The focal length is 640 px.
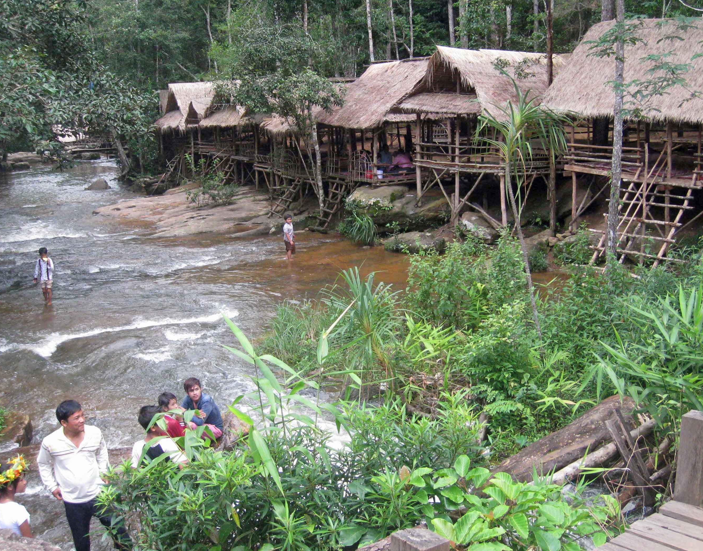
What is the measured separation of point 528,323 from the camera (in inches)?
283

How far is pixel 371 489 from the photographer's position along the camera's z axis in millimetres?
3521

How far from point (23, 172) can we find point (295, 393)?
3591 centimetres

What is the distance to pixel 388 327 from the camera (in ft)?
23.8

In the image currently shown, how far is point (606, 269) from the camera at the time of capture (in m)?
7.26

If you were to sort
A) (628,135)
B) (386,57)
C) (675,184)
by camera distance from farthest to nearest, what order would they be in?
(386,57) > (628,135) > (675,184)

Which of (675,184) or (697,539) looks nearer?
(697,539)

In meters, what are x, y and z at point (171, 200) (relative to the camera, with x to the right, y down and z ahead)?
(-6.52, -2.73, 23.13)

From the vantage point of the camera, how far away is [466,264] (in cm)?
834

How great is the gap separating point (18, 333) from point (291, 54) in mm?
9735

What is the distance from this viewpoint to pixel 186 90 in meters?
27.1

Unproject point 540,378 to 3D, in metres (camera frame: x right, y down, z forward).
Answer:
(1.81, 0.99, 6.14)

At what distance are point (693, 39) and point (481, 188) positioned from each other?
596 cm

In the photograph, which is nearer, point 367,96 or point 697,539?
point 697,539

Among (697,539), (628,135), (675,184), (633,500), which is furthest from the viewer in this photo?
(628,135)

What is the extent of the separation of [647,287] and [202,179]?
17.5m

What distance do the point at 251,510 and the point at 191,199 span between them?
1941 centimetres

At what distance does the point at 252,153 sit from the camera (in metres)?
24.5

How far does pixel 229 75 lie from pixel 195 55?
63.2 feet

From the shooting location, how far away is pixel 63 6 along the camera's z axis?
12.3 metres

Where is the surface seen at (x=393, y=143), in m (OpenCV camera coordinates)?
(1.73, -5.39, 25.97)

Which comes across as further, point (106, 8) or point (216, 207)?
point (106, 8)

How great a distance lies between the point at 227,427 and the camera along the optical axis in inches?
234
